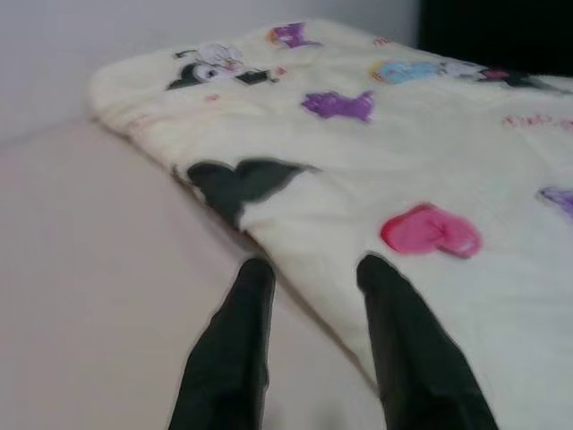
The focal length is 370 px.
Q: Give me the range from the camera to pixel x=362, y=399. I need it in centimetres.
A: roughly 23.8 cm
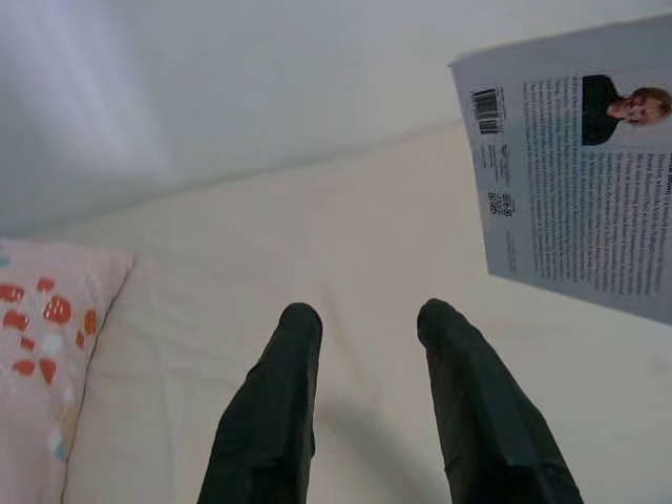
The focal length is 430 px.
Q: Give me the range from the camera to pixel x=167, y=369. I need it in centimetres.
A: roughly 57.5 cm
